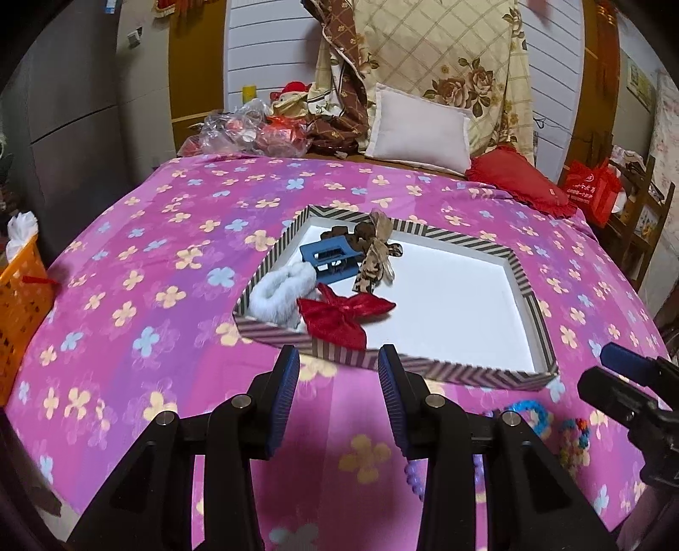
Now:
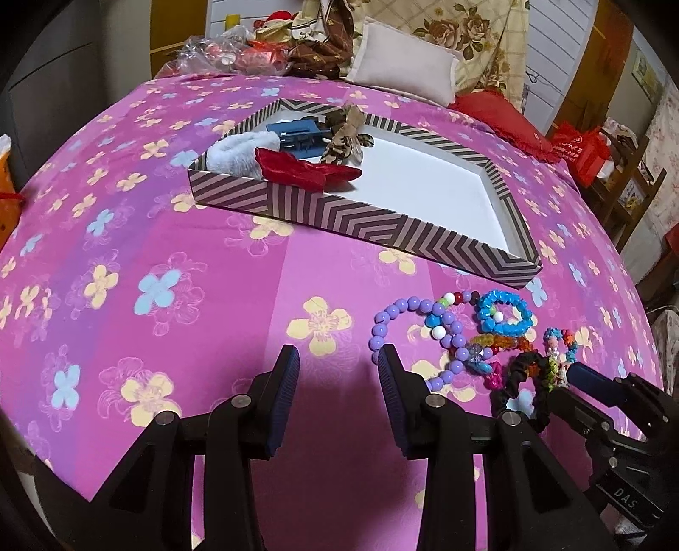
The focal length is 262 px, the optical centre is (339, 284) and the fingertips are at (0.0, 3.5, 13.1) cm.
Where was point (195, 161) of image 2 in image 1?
[238, 300]
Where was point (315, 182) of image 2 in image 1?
[356, 345]
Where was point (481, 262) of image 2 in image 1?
[503, 382]
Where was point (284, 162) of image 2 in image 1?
[325, 314]
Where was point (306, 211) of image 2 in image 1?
[348, 357]
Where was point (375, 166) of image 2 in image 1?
[406, 283]
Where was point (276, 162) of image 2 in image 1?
[319, 315]
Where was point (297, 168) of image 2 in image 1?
[338, 319]
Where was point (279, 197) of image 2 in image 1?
[323, 347]
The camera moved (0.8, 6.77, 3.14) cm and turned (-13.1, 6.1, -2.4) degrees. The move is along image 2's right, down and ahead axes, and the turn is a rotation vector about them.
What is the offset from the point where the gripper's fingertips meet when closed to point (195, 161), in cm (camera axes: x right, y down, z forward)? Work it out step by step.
Match in image 1: (238, 300)
Lens distortion: too large to triangulate
Depth by eye ≈ 18.2 cm
Right of the camera ≈ -12.4 cm
Down from the camera ≈ -10.7 cm
Offset = (right, down, depth) - fingertips = (-12.4, -10.7, 18.2) - (0.0, 3.5, 13.1) = (-12.4, -14.2, 5.1) cm
Between the fingers? no
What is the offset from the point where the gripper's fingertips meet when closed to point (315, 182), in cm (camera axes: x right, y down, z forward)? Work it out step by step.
Match in image 1: (356, 345)
Lens distortion: small
With the camera's turn undone = (356, 345) rotated by (13.1, -6.1, 2.4) degrees = (327, 284)
Shift in y = 284 - 182 = 102 px
Pixels from centre = 284 - 284 = 0 px
Depth = (focal length · move down - pixels from centre · move ahead) / shift = (262 · 6.77 - 0 · 3.14) / 102 = (1773.74 - 0) / 102 = 1773.74 / 102 = 17.4 cm
Right of the camera ≈ -1.8 cm
Down from the camera ≈ -7.2 cm
Offset = (right, down, depth) - fingertips = (-1.8, -7.2, 17.4) - (0.0, 3.5, 13.1) = (-1.8, -10.7, 4.3) cm
Between the fingers? no
